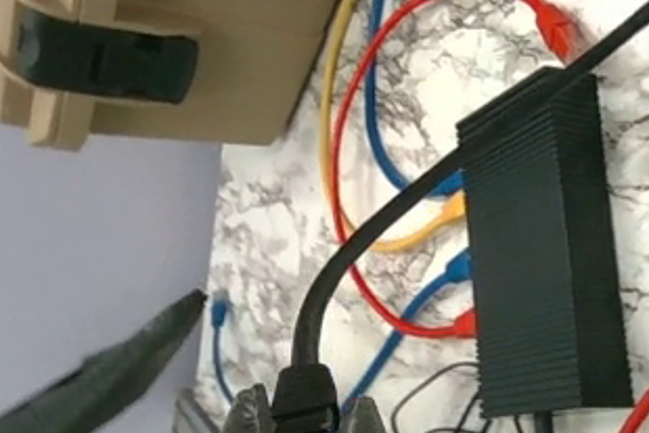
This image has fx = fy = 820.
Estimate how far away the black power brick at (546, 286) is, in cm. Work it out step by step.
Actual size ≈ 13.9 cm
Opposite edges: (529, 75), (557, 409)
Size in pixels = √((557 − 529)² + (409 − 75)²) = 335 px
Distance from the camera = focal length × actual size ÷ size in pixels = 820 × 13.9 ÷ 335 = 34.0 cm
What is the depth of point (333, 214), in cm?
51.6
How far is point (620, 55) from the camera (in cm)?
33.5
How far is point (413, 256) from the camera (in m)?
0.472
